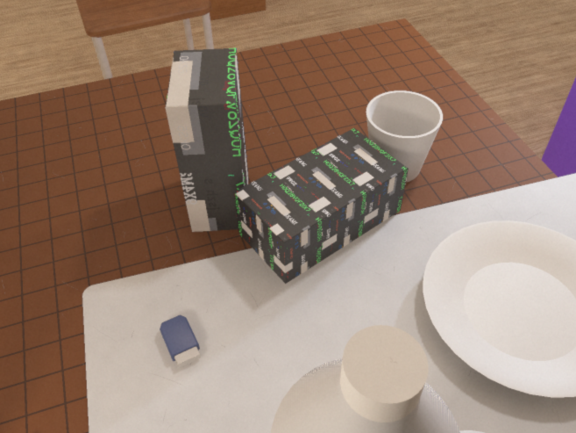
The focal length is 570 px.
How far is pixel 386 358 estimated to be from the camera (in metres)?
0.20

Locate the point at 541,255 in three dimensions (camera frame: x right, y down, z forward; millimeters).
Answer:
(270, 41, 610)

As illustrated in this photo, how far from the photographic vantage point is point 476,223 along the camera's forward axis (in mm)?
654

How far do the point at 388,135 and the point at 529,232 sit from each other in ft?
0.60

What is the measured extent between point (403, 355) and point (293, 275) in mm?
399

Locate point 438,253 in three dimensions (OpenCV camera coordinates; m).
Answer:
(0.158, 0.039, 0.600)

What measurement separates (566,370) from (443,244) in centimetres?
16.4

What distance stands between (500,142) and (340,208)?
0.969 feet

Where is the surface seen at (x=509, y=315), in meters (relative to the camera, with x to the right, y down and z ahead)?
(0.220, 0.098, 0.568)

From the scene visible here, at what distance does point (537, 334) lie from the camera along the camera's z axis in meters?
0.55

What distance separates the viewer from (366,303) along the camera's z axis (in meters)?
0.58

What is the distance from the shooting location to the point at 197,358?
54.2 centimetres

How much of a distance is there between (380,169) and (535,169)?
23.2 cm

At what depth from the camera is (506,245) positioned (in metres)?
0.62

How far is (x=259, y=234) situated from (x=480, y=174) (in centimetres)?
30.2

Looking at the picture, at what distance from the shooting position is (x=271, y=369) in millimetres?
538

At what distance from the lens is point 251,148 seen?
74.9 cm

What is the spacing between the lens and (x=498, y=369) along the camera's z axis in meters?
0.52
